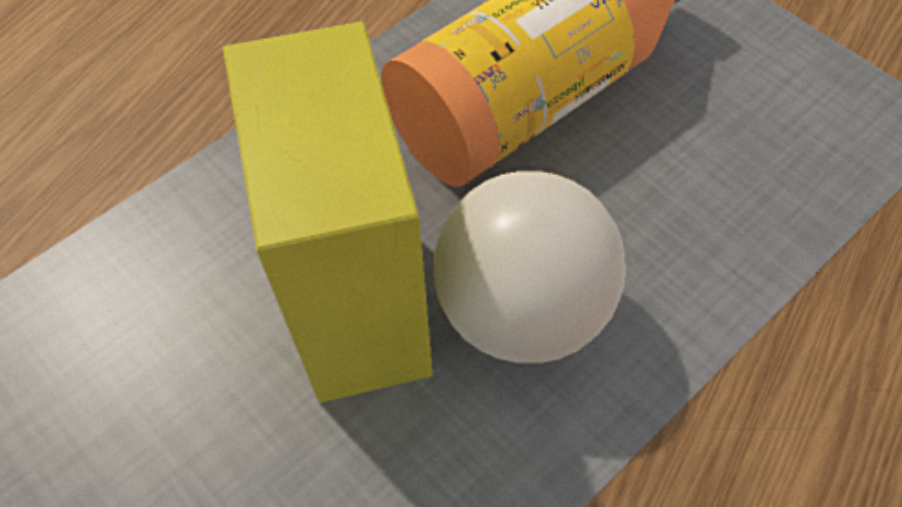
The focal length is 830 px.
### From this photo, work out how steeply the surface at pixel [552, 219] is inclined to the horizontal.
9°

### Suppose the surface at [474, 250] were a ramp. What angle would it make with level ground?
40°

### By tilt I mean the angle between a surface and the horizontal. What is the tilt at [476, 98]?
39°

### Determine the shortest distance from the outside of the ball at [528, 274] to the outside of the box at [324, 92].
0.7cm

